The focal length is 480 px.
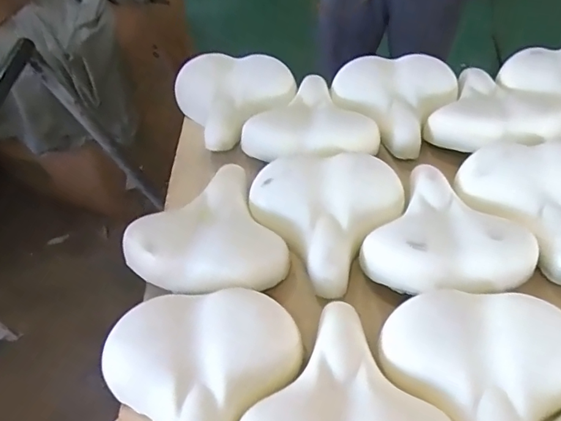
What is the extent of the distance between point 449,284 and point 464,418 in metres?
0.172

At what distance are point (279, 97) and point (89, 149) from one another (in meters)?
0.815

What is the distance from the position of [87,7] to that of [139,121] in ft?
1.403

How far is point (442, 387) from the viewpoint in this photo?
563mm

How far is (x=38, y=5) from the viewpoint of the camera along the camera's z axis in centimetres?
121.4

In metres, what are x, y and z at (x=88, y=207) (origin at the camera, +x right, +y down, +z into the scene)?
(-0.684, -0.010, 1.735)

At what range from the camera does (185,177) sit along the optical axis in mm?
925

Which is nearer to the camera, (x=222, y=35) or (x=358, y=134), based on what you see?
(x=358, y=134)

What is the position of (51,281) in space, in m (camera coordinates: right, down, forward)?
(-0.798, 0.248, 1.697)

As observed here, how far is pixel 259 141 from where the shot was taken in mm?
899

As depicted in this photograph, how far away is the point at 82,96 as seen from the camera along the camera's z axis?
1359 millimetres

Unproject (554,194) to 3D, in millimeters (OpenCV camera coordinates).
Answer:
(421, -24, 738)

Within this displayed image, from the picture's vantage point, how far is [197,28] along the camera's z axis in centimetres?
199.0

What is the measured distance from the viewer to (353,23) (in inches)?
53.90

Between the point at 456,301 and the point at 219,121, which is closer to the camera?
the point at 456,301

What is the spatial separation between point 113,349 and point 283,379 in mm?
219

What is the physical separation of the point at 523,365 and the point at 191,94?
0.765 metres

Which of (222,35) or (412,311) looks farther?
(222,35)

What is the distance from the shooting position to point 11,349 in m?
1.433

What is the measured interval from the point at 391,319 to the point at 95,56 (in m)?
1.101

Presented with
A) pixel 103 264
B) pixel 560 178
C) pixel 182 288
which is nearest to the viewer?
pixel 182 288

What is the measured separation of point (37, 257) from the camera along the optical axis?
1662 millimetres

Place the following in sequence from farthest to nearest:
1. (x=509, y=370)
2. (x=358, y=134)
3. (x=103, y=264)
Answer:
(x=103, y=264), (x=358, y=134), (x=509, y=370)
